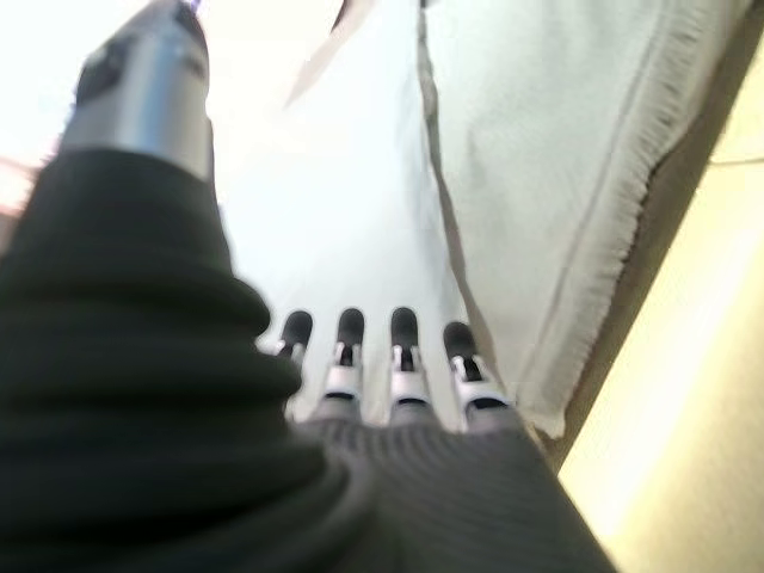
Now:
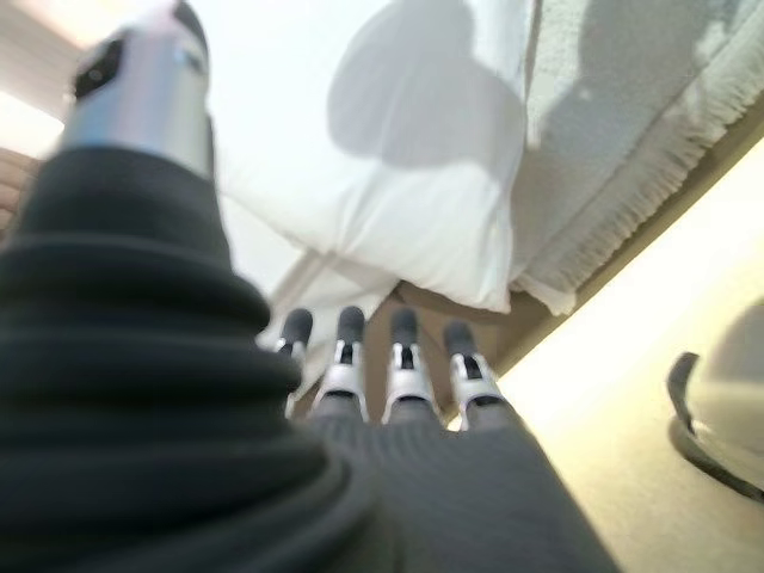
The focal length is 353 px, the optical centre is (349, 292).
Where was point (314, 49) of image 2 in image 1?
[328, 285]
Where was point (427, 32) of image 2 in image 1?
[395, 270]
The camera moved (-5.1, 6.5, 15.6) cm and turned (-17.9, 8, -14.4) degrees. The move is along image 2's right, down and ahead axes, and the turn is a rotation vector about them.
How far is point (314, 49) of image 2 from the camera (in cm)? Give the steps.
In image 1: (328, 285)
Lens distortion: small
Corrected for the turn = (328, 285) rotated by (17.9, -8, 14.4) degrees = (292, 158)
Parallax in y = 158 - 49 = 109 px
Pixels from centre = 158 - 292 = -134 px
Depth = (focal length × move down - pixels from centre × move ahead) / parallax = (353 × 6.5 - (-134) × 15.6) / 109 = (2294.5 - (-2090.4)) / 109 = 4384.9 / 109 = 40.2 cm
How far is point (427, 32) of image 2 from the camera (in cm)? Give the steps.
In image 1: (395, 270)
Lens distortion: small
Corrected for the turn = (395, 270) rotated by (17.9, -8, 14.4) degrees = (366, 162)
Parallax in y = 162 - 32 = 130 px
Pixels from centre = 162 - 292 = -130 px
Depth = (focal length × move down - pixels from centre × move ahead) / parallax = (353 × 6.5 - (-130) × 15.6) / 130 = (2294.5 - (-2028)) / 130 = 4322.5 / 130 = 33.2 cm
